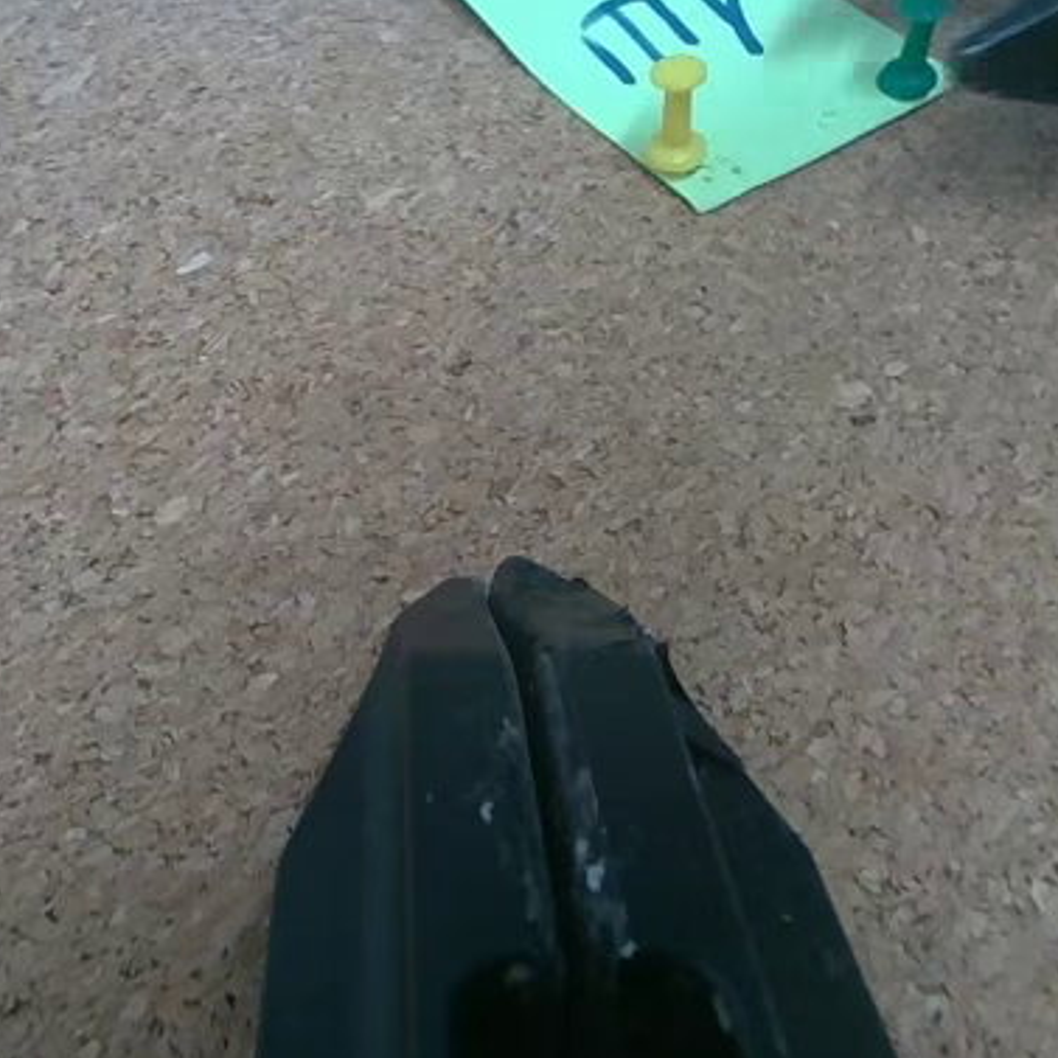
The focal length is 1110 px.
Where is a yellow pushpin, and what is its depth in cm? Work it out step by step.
Pixel: (674, 152)
Opposite edges: (676, 54), (676, 175)
Size in the image = 175 - 54 = 121 px
Actual size ≈ 1.5 cm
Depth = focal length · actual size / size in the image = 1110 · 1.5 / 121 = 13.8 cm
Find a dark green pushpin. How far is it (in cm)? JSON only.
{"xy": [905, 77], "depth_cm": 15.5}
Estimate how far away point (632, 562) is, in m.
0.11
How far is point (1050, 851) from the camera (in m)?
0.10
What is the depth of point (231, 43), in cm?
15.9
